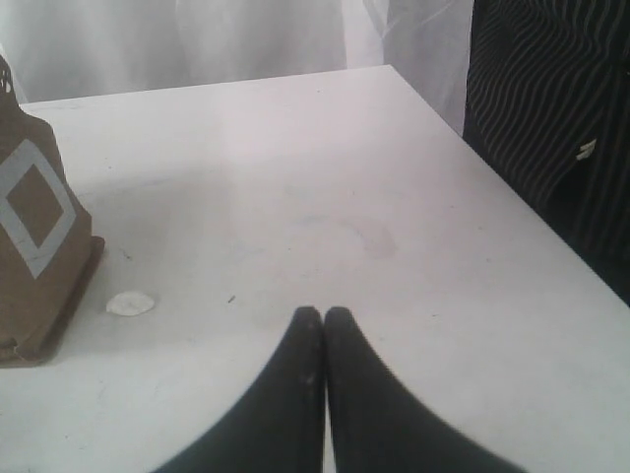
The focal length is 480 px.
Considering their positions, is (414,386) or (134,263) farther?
(134,263)

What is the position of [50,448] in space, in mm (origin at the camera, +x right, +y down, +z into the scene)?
(-143, 127, 266)

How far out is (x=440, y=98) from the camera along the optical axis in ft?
2.804

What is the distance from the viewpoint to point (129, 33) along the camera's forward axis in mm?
709

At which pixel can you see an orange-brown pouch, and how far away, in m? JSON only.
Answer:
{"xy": [39, 267], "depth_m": 0.311}

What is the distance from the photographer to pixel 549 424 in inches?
10.46

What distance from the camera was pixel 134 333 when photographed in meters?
0.329

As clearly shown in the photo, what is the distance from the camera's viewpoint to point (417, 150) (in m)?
0.517

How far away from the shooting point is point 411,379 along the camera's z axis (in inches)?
11.48

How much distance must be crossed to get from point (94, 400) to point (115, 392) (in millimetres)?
12

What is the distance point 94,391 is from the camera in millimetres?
294

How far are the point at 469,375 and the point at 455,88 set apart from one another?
2.170ft

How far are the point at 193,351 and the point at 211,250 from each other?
0.328ft

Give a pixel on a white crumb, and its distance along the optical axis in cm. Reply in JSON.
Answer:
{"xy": [131, 304], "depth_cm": 35.0}

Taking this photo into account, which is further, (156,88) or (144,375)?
(156,88)

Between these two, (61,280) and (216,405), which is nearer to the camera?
(216,405)

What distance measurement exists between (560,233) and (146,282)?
13.17 inches

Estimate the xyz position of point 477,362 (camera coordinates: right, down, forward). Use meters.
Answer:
(0.100, 0.090, 0.300)

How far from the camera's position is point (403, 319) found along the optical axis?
1.079 ft
